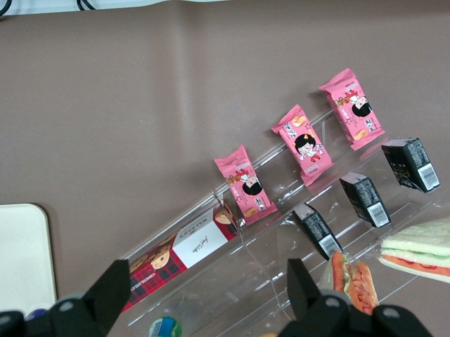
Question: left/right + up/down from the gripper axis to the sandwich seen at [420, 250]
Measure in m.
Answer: right 0.238 m, then down 0.065 m

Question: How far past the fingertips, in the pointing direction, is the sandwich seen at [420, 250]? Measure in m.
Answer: 0.158 m

